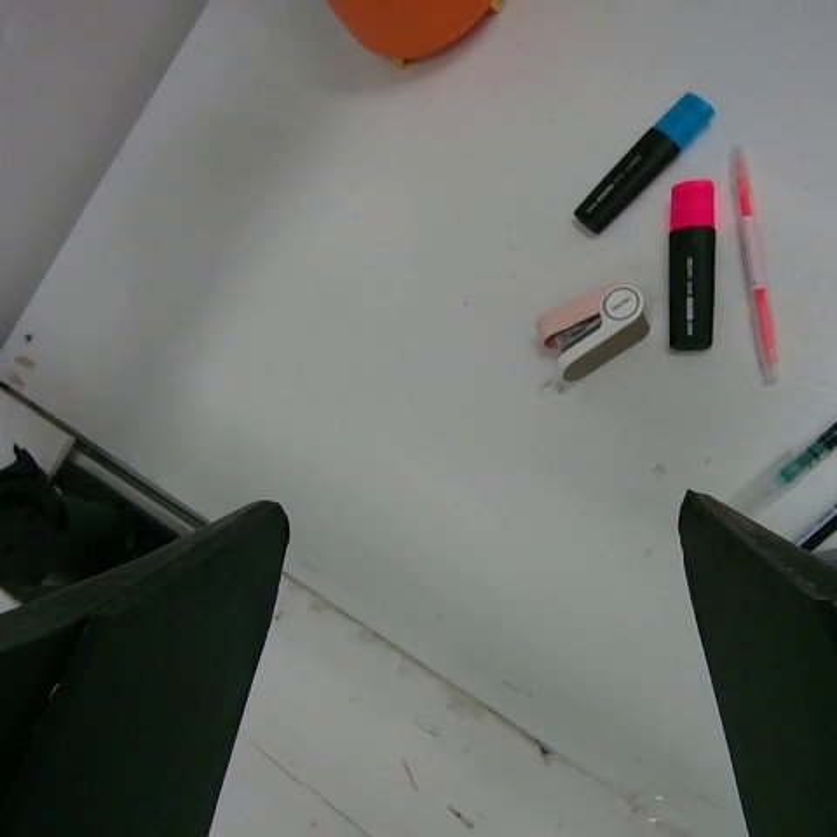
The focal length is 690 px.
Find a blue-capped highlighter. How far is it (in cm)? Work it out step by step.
Location: (686, 121)
Edge pixels: (581, 224), (705, 101)
Size in pixels = √((705 − 581)² + (224 − 101)²) = 175 px
Physical size ≈ 10.8 cm
Depth = focal length × physical size ÷ size in pixels = 690 × 10.8 ÷ 175 = 42.6 cm
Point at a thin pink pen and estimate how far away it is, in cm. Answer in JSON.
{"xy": [743, 196], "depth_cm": 41.0}
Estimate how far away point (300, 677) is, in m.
0.43
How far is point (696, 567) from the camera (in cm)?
13.8
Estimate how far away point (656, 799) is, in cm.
33.6
